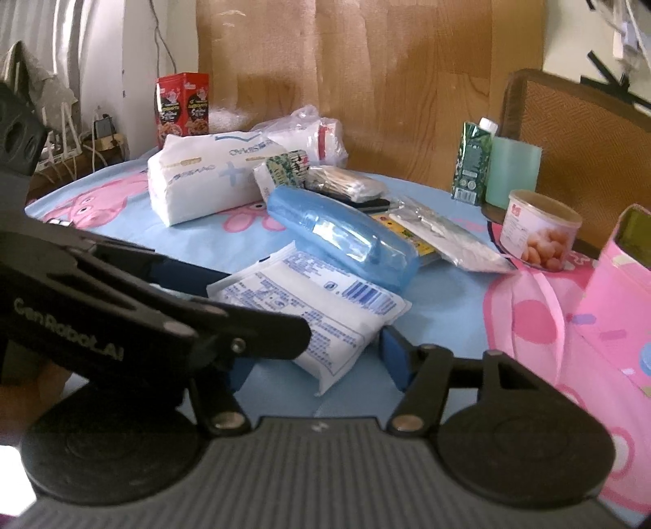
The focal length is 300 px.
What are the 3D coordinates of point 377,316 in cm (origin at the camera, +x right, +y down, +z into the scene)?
(2.9, 2.7, 14.3)

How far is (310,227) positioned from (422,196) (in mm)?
247

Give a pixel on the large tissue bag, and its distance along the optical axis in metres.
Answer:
(212, 179), 0.291 metres

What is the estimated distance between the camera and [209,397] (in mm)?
64

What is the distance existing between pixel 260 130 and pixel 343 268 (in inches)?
15.10

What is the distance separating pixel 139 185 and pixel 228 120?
33.6cm

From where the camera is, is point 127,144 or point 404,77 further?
point 127,144

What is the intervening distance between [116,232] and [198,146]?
0.131 metres

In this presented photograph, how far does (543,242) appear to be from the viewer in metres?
0.223

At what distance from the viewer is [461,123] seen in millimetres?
430

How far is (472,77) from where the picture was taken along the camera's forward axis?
0.378 meters

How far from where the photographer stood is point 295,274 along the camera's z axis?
7.11 inches

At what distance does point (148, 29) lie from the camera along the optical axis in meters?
0.560

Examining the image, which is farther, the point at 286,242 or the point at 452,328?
the point at 286,242

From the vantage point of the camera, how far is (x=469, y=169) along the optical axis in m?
0.391

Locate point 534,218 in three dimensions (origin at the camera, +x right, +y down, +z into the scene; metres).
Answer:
(0.199, -0.038, 0.225)

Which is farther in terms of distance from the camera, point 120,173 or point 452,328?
point 120,173

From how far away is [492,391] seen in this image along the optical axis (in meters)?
0.060
